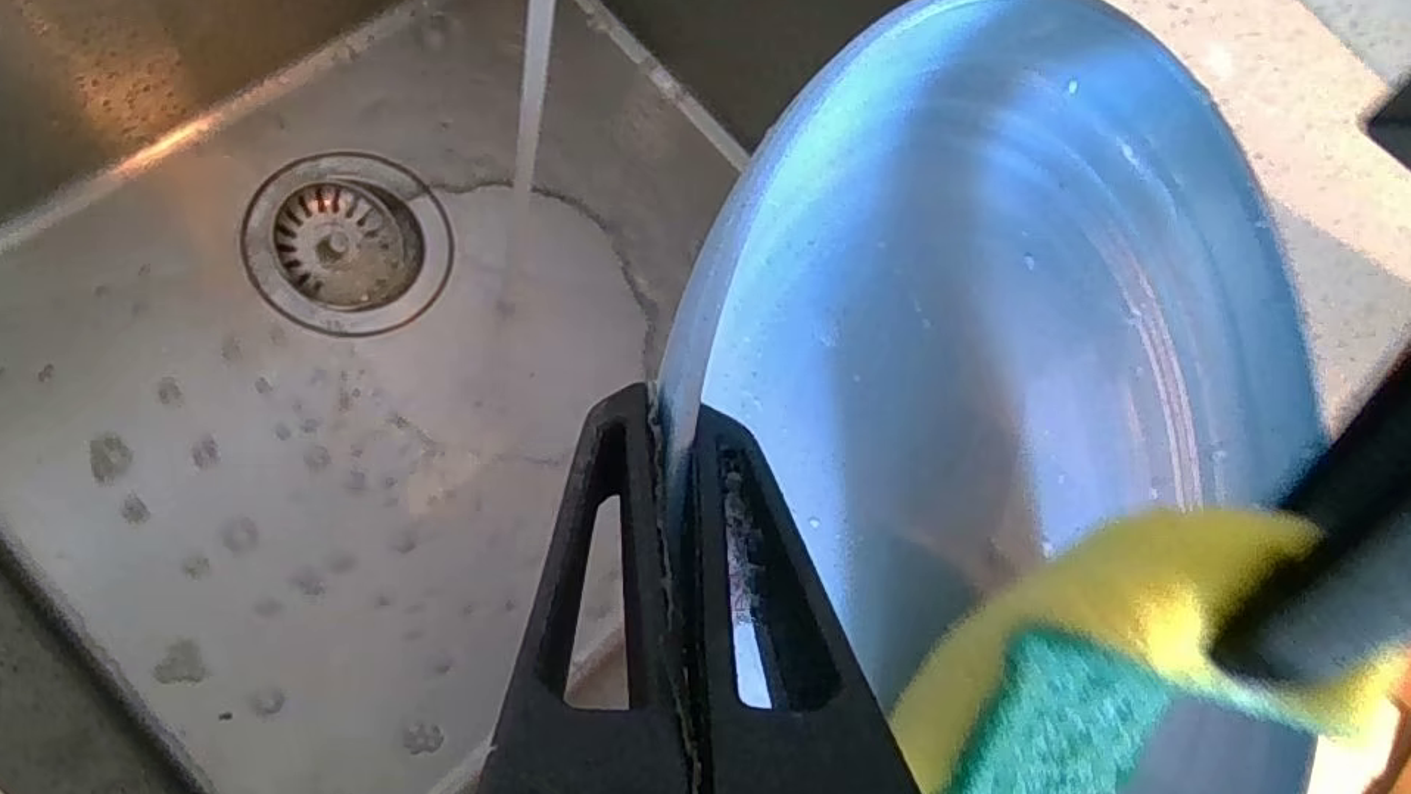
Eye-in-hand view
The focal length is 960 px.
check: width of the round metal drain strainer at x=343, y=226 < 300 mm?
Yes
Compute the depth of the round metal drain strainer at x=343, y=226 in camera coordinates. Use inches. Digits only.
21.3
